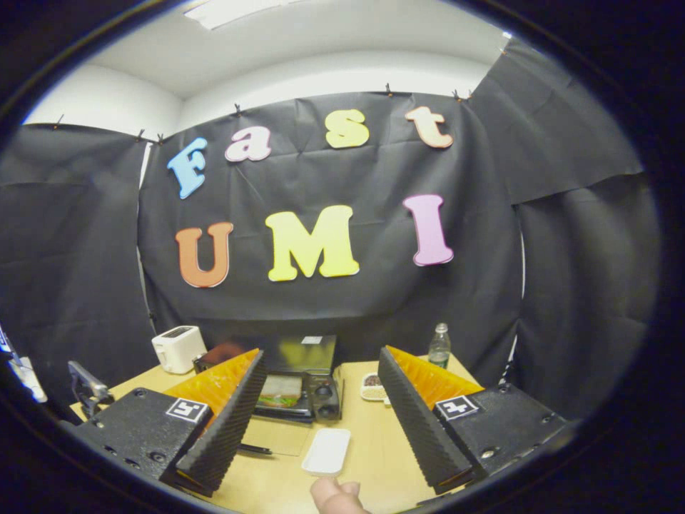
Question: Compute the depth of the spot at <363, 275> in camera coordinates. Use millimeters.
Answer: roughly 855 mm

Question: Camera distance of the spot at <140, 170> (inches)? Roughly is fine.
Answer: roughly 32 in

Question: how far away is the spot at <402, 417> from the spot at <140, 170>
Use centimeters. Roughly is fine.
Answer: roughly 149 cm

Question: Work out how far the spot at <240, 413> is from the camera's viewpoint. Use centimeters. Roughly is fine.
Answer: roughly 7 cm

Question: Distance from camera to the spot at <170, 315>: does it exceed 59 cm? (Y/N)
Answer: Y

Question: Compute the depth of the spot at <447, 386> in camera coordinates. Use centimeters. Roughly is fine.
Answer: roughly 9 cm

